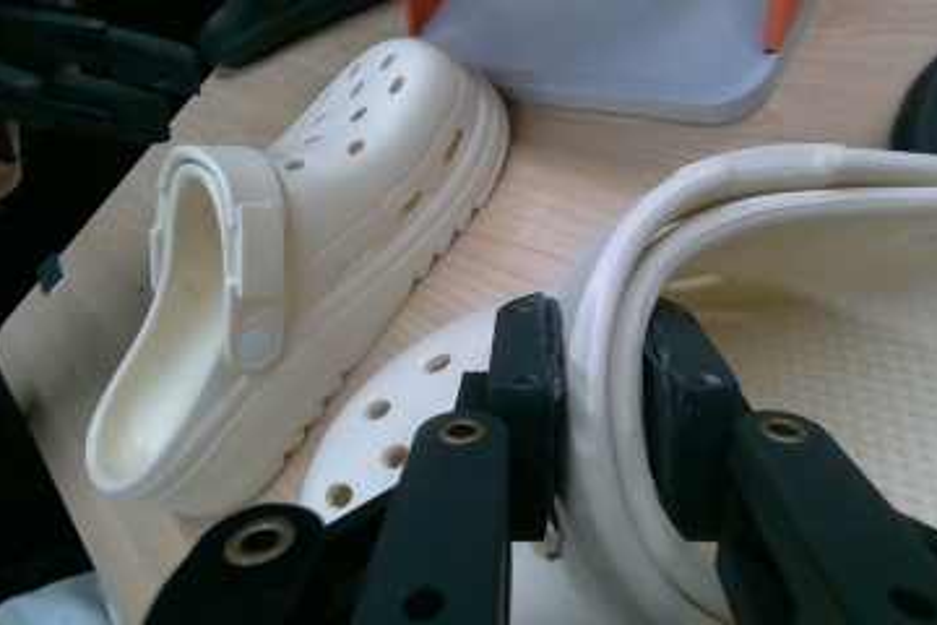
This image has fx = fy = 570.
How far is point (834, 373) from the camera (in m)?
0.176
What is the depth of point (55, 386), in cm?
39.1
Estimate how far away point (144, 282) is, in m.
0.402
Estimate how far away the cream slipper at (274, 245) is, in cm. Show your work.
True span ≈ 24.3 cm
Endpoints: (95, 480), (429, 44)
Span in the image = sqrt((429 - 95)^2 + (480 - 44)^2) = 549 px
Depth = focal length * true span / span in the image = 570 * 24.3 / 549 = 25.2 cm
